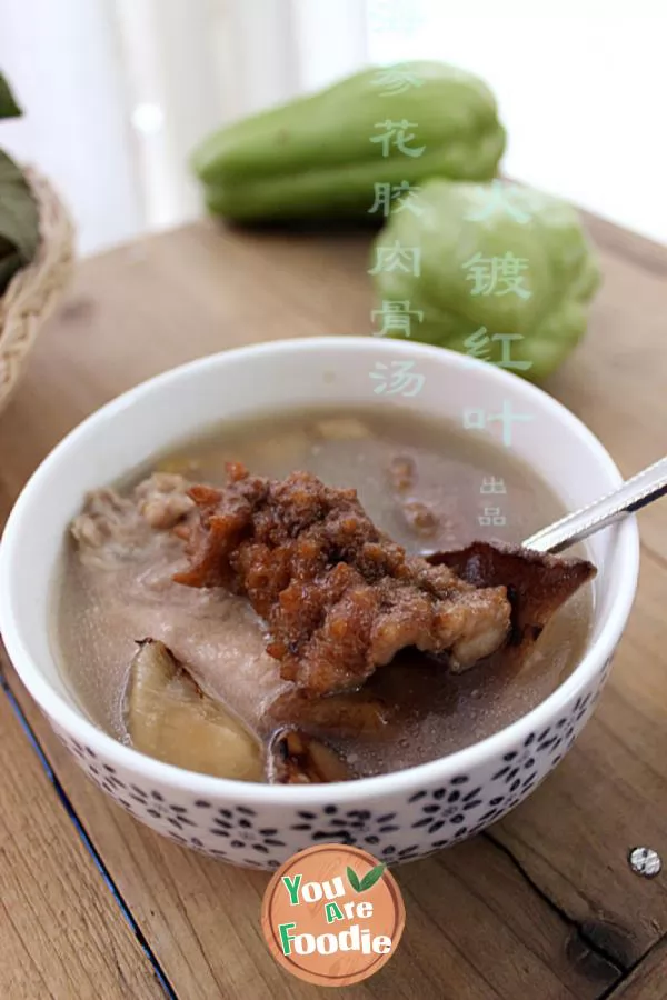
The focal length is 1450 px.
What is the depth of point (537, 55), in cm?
65.0
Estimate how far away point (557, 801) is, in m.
0.31
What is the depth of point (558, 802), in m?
0.31
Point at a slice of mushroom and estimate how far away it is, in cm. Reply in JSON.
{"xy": [186, 720], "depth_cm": 30.1}
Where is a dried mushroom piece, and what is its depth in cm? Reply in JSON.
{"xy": [521, 583], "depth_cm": 30.5}
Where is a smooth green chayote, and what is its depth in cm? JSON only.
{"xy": [351, 143], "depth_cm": 49.3}
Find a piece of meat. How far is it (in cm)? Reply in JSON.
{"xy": [331, 580], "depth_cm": 29.6}
